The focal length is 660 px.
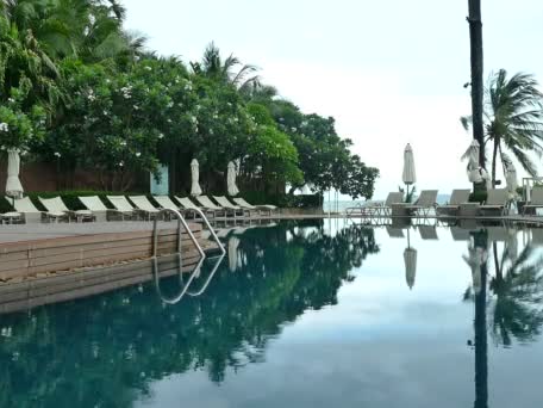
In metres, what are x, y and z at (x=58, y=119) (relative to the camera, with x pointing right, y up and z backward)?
(-6.26, 2.47, -19.24)

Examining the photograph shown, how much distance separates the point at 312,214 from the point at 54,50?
476 inches

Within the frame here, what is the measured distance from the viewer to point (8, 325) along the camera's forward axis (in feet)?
15.3

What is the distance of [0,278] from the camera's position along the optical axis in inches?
234

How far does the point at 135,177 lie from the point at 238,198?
364 centimetres

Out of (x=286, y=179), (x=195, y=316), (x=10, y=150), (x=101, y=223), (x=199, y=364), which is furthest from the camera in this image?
(x=286, y=179)

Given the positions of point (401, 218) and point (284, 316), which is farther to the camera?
point (401, 218)

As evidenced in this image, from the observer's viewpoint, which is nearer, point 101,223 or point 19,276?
point 19,276

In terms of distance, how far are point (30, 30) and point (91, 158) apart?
3830 millimetres

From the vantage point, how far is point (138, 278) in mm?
7153

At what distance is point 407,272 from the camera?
7871mm

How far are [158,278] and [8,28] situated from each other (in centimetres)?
1172

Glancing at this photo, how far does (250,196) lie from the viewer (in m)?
24.8

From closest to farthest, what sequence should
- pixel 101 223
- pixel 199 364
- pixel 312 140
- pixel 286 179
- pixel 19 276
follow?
pixel 199 364
pixel 19 276
pixel 101 223
pixel 286 179
pixel 312 140

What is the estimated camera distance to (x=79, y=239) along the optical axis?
7125 mm

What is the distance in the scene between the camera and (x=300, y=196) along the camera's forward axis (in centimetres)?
2818

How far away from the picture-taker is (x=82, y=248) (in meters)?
7.20

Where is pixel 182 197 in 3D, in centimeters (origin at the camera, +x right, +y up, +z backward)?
(-291, 21, -2156)

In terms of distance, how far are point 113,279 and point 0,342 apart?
2.86 meters

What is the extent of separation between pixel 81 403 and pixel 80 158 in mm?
16708

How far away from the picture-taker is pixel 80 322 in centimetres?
483

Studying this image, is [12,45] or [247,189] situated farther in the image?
[247,189]

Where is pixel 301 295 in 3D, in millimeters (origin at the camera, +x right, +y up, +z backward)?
(286, -863, -6277)
